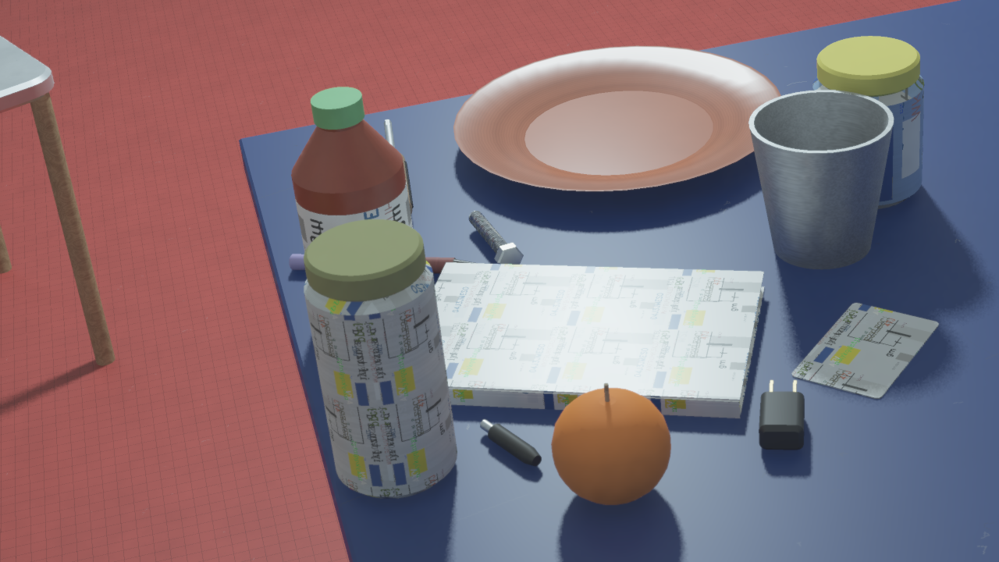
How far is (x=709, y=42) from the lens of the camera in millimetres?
3419

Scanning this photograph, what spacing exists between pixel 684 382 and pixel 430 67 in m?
2.506

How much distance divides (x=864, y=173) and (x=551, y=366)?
0.732 feet

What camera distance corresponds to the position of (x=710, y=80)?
4.370ft

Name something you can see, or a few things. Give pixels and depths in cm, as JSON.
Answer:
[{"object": "card", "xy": [865, 350], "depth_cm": 102.5}, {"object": "cup", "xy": [821, 184], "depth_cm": 106.7}]

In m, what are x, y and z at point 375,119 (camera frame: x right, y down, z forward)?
(-0.094, -0.122, 1.358)

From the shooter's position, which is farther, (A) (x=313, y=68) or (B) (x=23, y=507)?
(A) (x=313, y=68)

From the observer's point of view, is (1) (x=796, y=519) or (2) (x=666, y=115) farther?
(2) (x=666, y=115)

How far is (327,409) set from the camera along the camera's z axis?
0.938 m

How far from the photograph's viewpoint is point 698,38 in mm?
3439

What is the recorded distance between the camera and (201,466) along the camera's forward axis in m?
2.392

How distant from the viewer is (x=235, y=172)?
10.300 ft

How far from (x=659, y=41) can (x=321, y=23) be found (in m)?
0.724

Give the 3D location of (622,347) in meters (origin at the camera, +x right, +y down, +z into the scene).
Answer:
(0.071, 0.038, 1.033)

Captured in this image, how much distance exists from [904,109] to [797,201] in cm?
10.7

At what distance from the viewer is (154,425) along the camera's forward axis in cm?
248.7

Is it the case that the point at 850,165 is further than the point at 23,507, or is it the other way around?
the point at 23,507

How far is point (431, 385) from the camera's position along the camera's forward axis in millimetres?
924
